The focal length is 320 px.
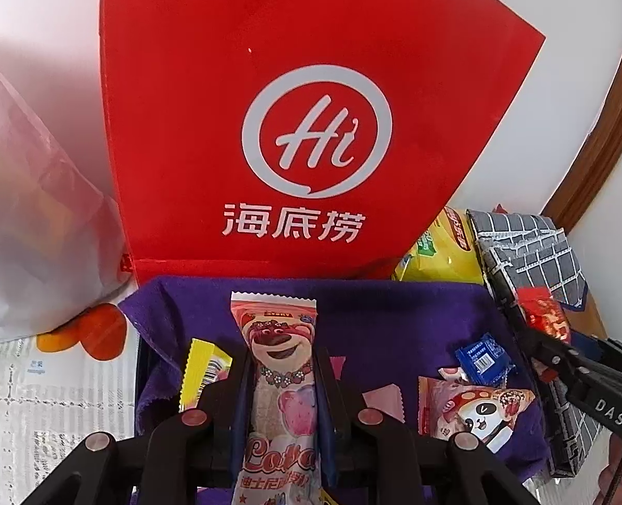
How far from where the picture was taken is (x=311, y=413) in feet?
0.298

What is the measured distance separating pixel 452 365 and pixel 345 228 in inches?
6.61

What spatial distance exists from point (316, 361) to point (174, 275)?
0.150m

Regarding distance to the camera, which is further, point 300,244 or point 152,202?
point 300,244

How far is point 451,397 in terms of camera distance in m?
0.205

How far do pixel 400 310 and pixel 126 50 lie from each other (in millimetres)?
283

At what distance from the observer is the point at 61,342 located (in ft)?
0.600

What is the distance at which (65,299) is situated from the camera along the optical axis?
17.6 centimetres

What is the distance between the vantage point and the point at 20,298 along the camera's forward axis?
136 millimetres

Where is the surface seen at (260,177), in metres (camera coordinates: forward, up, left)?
(0.177, 0.043, 0.028)

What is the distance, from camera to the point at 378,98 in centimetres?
15.1

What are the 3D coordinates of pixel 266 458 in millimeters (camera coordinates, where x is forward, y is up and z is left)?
(78, -60, 12)

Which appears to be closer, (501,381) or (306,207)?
(306,207)

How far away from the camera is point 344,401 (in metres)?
0.082

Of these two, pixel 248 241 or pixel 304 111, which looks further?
pixel 248 241

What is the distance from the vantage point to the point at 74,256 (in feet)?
0.565

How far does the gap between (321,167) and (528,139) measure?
0.394m

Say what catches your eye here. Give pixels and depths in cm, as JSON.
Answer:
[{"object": "long pink bear-print snack bar", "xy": [280, 414], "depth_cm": 8.9}, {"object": "yellow packet", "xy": [203, 372], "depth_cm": 17.7}, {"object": "red paper bag", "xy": [301, 123], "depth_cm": 15.6}, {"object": "panda packet", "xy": [478, 408], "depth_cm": 18.2}]
